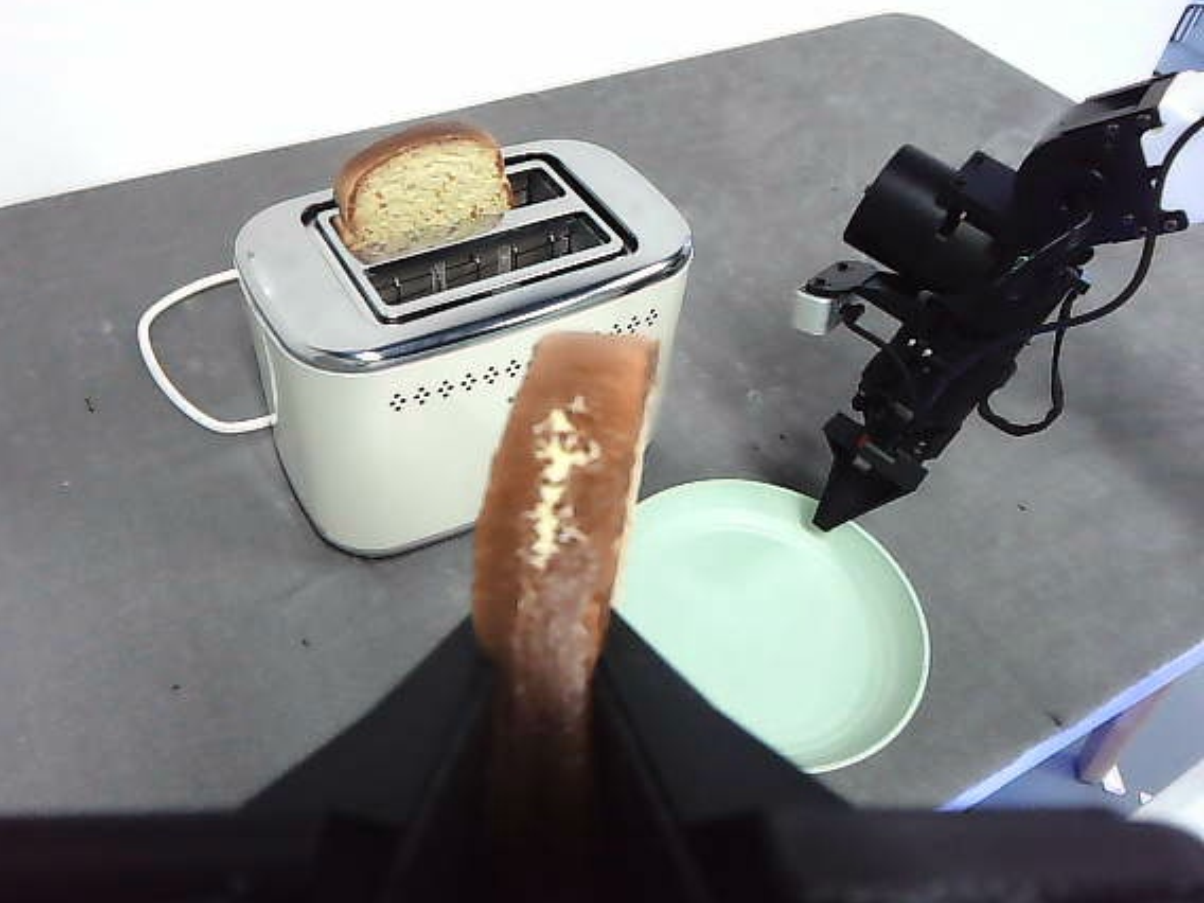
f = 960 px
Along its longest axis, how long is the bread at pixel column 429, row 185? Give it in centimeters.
9.6 cm
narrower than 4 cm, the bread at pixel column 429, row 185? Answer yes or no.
No
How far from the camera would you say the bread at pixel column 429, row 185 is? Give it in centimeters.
53.7 cm
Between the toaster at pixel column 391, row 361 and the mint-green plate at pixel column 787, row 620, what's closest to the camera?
The toaster
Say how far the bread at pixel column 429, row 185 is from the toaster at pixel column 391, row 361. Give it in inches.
4.8 in
